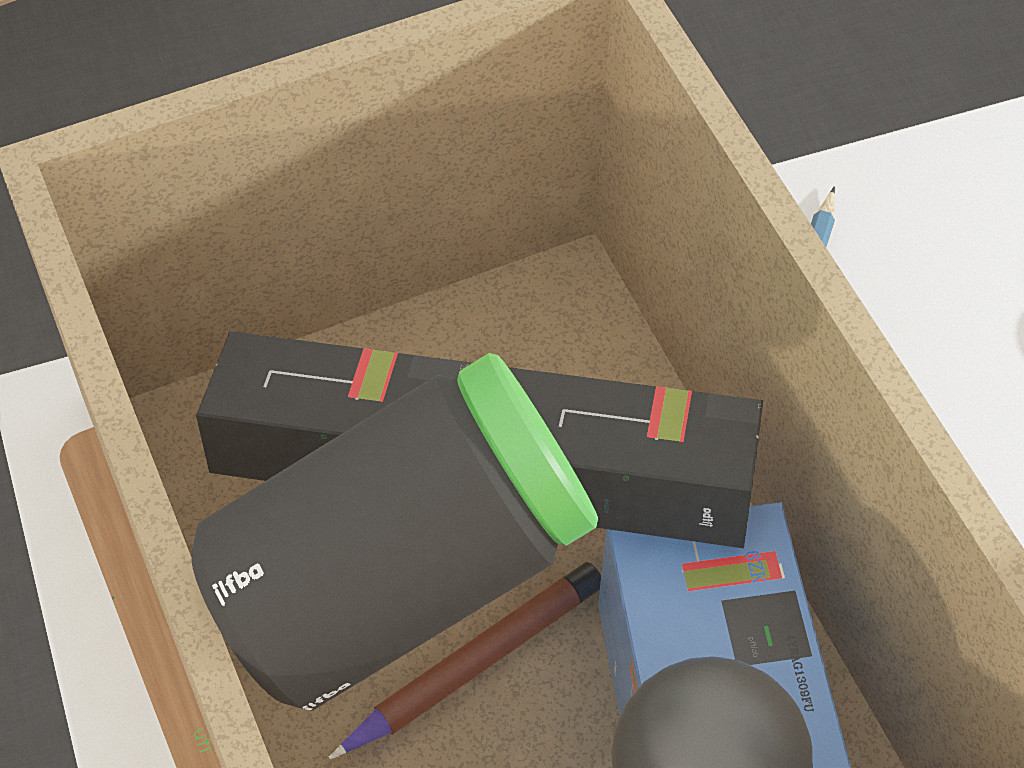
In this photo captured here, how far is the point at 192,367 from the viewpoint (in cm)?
82.7

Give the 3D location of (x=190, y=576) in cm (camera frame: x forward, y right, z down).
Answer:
(59.4, -10.3, 6.1)

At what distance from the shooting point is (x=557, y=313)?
2.794 feet

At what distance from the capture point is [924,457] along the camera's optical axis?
2.032 feet

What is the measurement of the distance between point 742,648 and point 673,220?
186 mm

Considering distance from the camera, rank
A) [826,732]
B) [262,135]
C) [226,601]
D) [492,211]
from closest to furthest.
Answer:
[226,601], [826,732], [262,135], [492,211]

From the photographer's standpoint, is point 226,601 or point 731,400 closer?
point 226,601

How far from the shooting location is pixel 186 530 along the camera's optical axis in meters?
0.791

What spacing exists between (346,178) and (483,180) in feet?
0.227

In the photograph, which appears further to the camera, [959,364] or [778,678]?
[959,364]

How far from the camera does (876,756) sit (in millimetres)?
739

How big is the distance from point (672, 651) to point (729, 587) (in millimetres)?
34

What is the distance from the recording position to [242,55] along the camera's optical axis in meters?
1.919

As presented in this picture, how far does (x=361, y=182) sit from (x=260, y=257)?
54 mm

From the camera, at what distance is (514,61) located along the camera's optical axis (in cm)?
75.0

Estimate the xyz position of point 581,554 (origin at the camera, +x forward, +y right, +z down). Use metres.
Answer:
(0.786, 0.029, 0.072)

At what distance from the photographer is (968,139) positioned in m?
0.912
